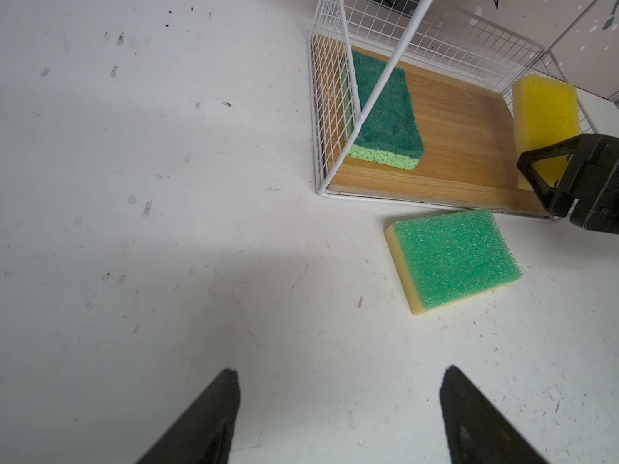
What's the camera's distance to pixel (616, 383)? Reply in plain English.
Looks like 9.6 in.
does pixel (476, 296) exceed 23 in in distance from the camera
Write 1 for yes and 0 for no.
0
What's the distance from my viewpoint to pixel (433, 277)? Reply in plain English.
8.4 in or so.
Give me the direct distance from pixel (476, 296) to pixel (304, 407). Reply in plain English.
Roughly 6.8 in.
